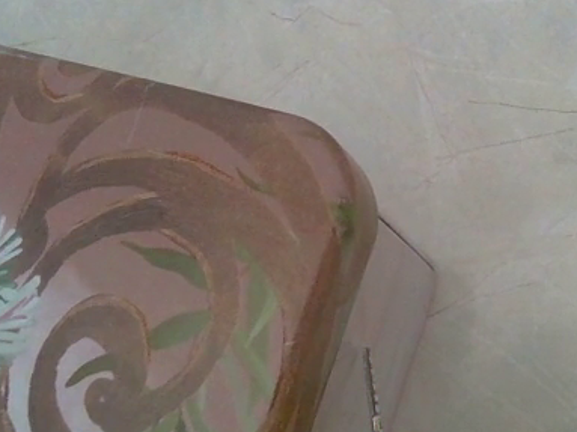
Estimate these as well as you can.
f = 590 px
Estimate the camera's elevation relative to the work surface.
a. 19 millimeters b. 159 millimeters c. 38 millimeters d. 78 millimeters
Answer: b.
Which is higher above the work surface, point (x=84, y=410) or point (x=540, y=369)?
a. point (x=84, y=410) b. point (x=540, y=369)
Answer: a.
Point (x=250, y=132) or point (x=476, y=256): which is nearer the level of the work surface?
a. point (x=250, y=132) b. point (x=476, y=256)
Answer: b.
